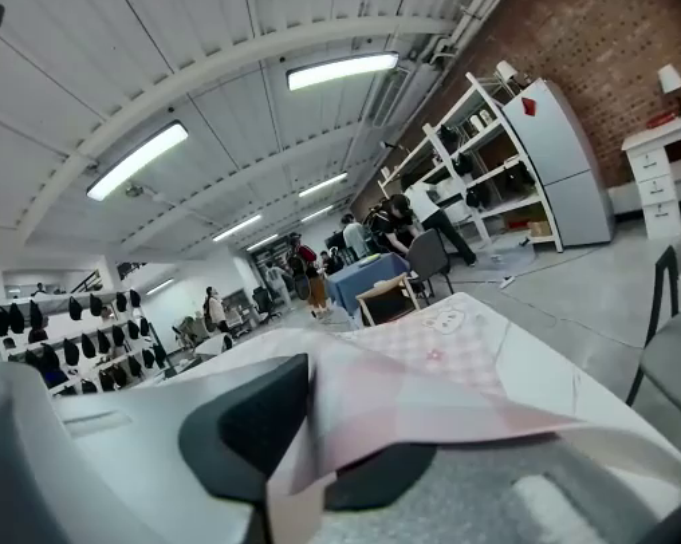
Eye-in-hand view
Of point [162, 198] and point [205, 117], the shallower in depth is point [205, 117].
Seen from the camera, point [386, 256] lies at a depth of 1.78 m.
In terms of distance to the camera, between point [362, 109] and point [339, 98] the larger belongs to point [362, 109].
